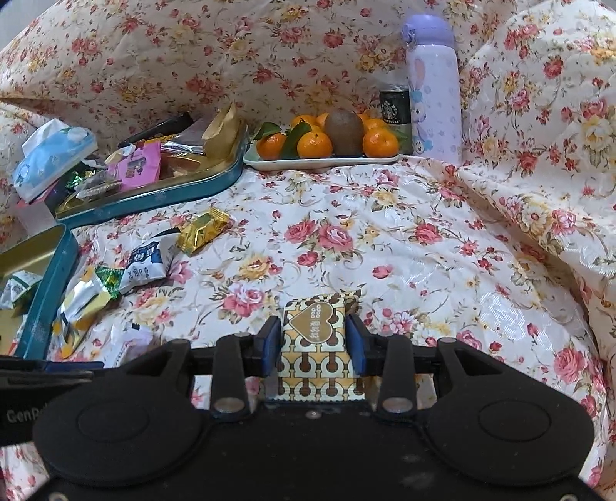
How far is the brown-and-gold patterned packet located at (319, 339) from me, looking through this camera in centimetres?
roughly 12.4 cm

What's the camera depth reading for pixel (333, 287) in centimetres?
roughly 19.0 cm

Let me know the depth of pixel (355, 480). (Unit: centimetres)
roughly 3.7 cm

Between pixel (107, 328) and the brown-and-gold patterned packet located at (319, 339), how far is it in centimetres?
roughly 16.9 cm

checking depth order, pixel (505, 320) or pixel (226, 297) nearer the camera?
pixel (505, 320)

Does pixel (176, 167) lie beyond 17 cm of the camera? (Y/N)
Y

I wonder if pixel (107, 328) is further away from the camera than pixel (120, 98). (Y/N)
N

